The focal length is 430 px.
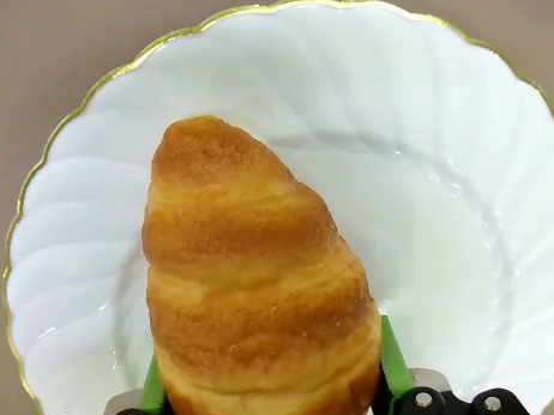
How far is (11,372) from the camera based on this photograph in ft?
0.493

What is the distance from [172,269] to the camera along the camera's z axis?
102 mm

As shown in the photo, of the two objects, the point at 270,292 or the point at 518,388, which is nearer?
the point at 270,292

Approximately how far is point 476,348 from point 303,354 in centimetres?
8.8

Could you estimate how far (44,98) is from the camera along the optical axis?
0.399 ft

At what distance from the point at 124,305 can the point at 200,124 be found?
0.068 m

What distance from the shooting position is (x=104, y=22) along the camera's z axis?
117mm

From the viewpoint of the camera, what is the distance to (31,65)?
0.118 metres

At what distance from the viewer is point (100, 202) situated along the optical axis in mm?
119

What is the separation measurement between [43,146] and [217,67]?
2.52 inches

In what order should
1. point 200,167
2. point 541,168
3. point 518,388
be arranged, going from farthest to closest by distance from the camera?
1. point 518,388
2. point 541,168
3. point 200,167

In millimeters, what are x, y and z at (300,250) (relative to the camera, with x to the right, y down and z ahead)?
(6, 10, 104)

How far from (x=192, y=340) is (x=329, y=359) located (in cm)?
3.4

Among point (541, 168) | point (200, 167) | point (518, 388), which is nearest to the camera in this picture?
point (200, 167)

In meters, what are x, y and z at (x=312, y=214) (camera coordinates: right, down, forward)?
(0.009, 0.002, 0.107)

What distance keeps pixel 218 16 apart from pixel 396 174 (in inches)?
2.65

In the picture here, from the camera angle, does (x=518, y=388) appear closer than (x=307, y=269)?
No

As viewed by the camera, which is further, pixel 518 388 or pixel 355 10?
pixel 518 388

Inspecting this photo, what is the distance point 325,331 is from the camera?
0.342 ft

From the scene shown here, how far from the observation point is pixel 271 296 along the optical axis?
101mm

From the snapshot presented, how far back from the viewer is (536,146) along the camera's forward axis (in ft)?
0.405

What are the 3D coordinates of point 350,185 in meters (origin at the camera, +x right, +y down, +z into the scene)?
(0.022, -0.007, 0.126)

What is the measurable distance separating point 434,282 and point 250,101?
0.084 metres
